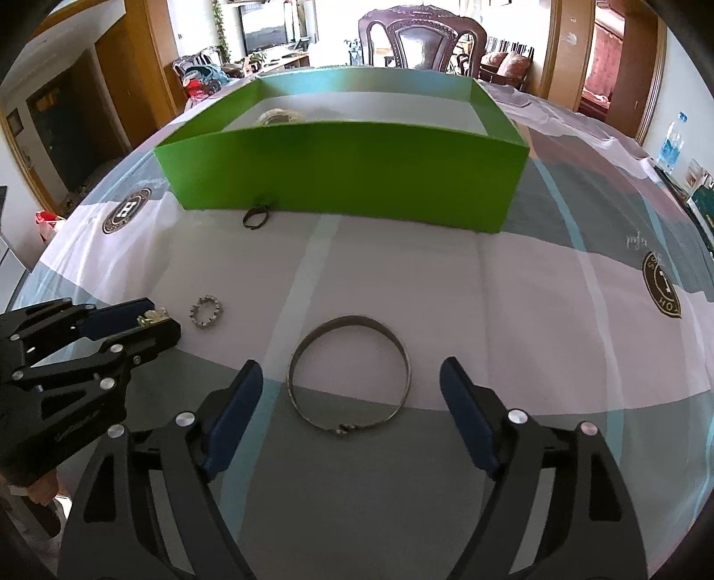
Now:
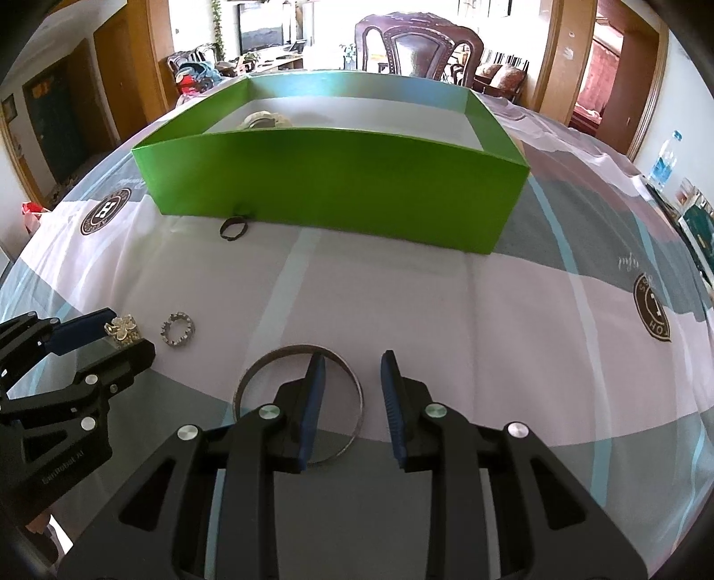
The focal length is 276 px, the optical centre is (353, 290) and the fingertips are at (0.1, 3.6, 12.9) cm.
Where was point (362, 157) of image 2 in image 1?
[374, 146]
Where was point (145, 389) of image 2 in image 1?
[173, 368]
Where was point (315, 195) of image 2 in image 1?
[332, 183]
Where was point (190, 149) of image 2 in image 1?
[210, 146]
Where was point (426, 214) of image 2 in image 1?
[437, 197]
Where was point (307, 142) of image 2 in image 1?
[321, 135]
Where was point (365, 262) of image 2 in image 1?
[382, 244]
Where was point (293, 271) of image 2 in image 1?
[315, 255]
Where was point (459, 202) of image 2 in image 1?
[466, 184]
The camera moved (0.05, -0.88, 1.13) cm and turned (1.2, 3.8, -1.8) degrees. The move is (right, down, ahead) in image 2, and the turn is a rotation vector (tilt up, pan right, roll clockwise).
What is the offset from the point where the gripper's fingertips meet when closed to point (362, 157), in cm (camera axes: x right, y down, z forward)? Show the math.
In image 1: (374, 146)
Lens distortion: too large to triangulate
Depth: about 13.4 cm
Right of the camera: about 0.5 cm
Down from the camera: about -7.0 cm
Offset = (right, down, depth) - fingertips = (0.5, -7.0, 13.4) - (0.1, 3.6, 12.9) = (0.4, -10.6, 0.5) cm
Between the fingers? no
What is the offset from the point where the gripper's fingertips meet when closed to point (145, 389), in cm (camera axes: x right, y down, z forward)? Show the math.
In image 1: (173, 368)
Lens distortion: too large to triangulate
Depth: about 11.5 cm
Right of the camera: about -11.8 cm
Down from the camera: about 5.6 cm
Offset = (right, down, depth) - fingertips = (-11.8, 5.6, 11.5) - (0.1, 3.6, 12.9) = (-11.9, 2.0, -1.4) cm
Between the fingers? no
